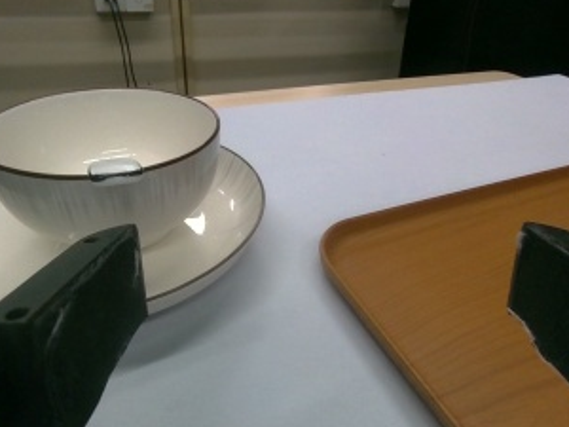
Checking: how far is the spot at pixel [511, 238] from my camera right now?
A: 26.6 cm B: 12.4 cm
A

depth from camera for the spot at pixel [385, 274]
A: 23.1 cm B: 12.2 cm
A

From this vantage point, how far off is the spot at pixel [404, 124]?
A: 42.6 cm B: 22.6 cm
A

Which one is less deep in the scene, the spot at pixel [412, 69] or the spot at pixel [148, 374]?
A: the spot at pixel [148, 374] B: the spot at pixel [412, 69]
A

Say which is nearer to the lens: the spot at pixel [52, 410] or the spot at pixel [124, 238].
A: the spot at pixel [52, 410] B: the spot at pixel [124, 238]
A

